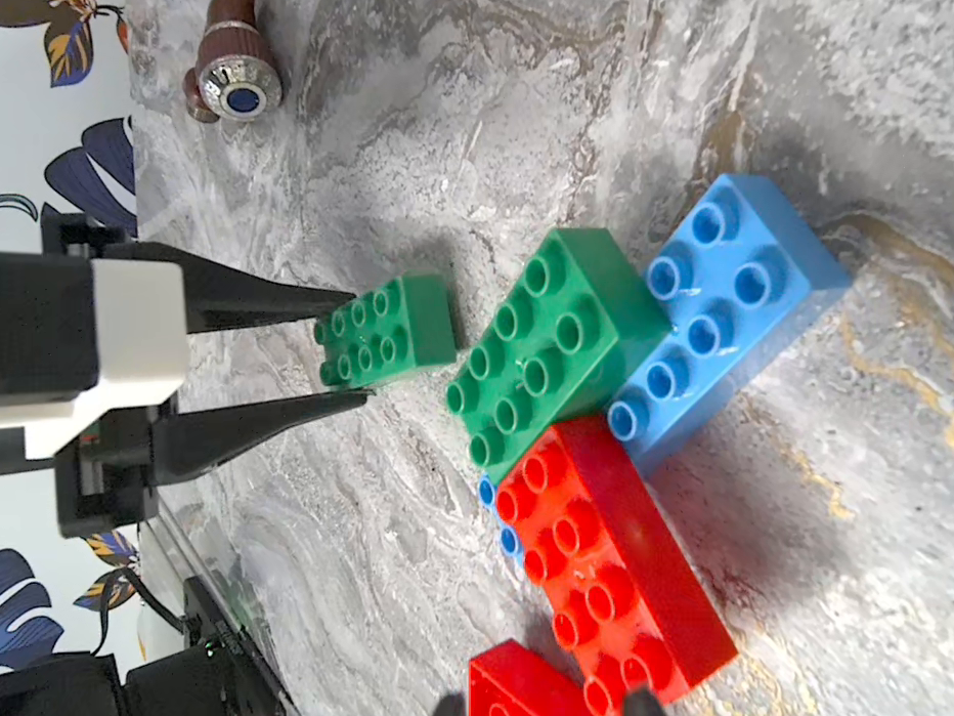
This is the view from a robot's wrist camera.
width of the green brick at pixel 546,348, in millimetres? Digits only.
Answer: 35
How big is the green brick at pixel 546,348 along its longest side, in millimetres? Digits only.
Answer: 65
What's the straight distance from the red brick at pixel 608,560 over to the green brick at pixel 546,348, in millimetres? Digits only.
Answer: 49
